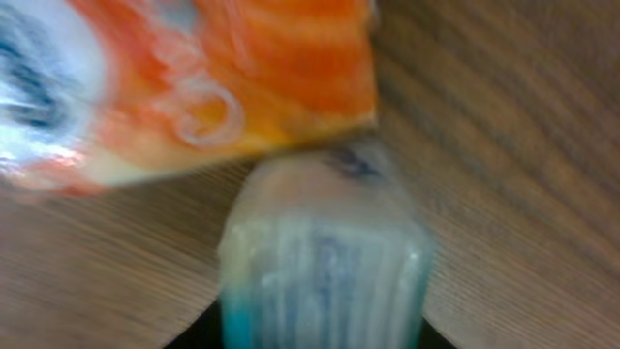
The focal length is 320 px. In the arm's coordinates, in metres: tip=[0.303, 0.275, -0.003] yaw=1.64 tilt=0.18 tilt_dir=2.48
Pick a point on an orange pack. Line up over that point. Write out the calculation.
Orange pack: at (156, 87)
Spot straight below the gripper: (304, 275)
Error right in the picture ≈ -0.031 m
Error up in the picture ≈ 0.058 m
Picture right, in the arm's axes = (cos(yaw), sin(yaw)) = (cos(1.64), sin(1.64)) = (-0.069, 0.998)
Picture up, in the arm's axes = (-sin(yaw), cos(yaw)) = (-0.998, -0.069)
Move = error right × picture right + error up × picture up = -0.031 × (-0.069, 0.998) + 0.058 × (-0.998, -0.069) = (-0.056, -0.035) m
Target = tip + move = (0.303, 0.275) + (-0.056, -0.035) = (0.247, 0.240) m
Distance to move = √((-0.056)² + (-0.035)²) = 0.066 m
Lined up before the move (within 0.02 m)? 0.066 ≥ 0.02, so no
